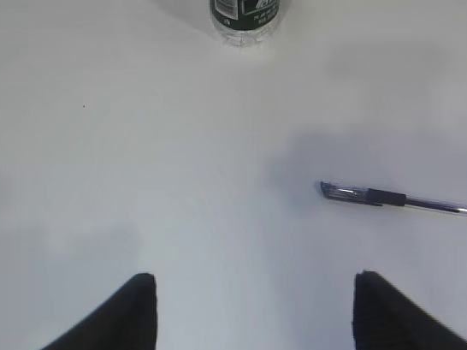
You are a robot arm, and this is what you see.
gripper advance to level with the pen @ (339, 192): 22 centimeters
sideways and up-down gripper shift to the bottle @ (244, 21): left: 1 centimeter, then up: 8 centimeters
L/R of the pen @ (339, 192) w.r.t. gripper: right
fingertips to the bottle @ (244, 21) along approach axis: 27 centimeters
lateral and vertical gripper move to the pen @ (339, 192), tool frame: right: 7 centimeters; down: 5 centimeters
